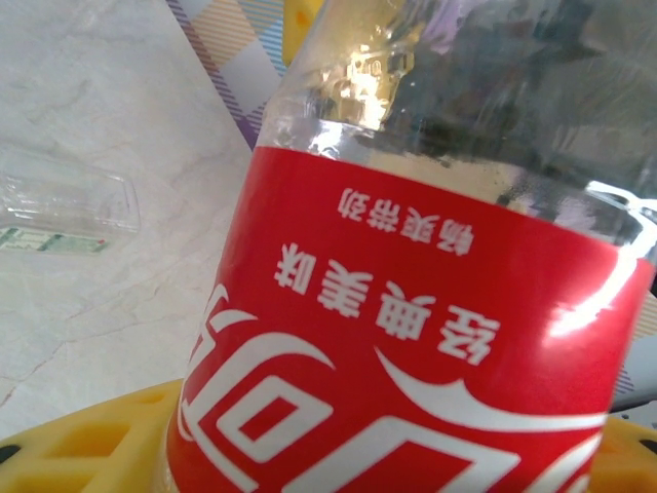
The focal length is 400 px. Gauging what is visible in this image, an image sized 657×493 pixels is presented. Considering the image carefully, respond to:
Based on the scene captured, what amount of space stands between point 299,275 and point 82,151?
37.8 centimetres

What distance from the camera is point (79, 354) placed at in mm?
282

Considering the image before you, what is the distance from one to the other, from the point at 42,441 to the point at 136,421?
13 millimetres

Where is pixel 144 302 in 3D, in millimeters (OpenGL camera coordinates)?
(-154, -47, -345)

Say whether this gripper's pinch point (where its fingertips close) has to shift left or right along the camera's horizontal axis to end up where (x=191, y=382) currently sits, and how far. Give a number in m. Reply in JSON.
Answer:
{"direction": "left", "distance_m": 0.022}

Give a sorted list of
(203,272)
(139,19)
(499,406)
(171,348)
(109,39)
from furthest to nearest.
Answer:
(139,19), (109,39), (203,272), (171,348), (499,406)

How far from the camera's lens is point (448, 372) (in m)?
0.051

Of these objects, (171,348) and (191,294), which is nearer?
(171,348)

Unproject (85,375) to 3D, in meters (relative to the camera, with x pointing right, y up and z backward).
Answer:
(-0.166, -0.089, -0.280)

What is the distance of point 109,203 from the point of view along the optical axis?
357 millimetres

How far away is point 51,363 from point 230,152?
0.373 meters

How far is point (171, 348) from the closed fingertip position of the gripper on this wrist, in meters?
0.293

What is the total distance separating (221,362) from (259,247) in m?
0.018

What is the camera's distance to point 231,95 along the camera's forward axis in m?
0.683

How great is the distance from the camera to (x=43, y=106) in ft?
1.124

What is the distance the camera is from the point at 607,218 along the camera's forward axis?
0.174 ft

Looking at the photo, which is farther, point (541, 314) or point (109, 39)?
point (109, 39)

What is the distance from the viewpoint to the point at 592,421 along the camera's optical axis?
0.182ft

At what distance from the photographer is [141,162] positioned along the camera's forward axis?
412 millimetres

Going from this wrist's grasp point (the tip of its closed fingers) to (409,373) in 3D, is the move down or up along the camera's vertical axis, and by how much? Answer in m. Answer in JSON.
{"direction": "up", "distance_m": 0.019}

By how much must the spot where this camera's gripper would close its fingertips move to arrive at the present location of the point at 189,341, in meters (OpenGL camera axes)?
(-0.123, -0.051, -0.276)

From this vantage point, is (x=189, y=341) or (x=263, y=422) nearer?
(x=263, y=422)

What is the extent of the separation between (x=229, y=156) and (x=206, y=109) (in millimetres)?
75

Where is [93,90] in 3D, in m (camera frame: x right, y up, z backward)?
(-0.228, 0.157, -0.398)

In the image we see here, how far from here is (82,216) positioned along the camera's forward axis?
1.078 ft

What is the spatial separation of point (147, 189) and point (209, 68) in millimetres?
369

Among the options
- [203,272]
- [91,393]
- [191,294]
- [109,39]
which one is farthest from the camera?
[109,39]
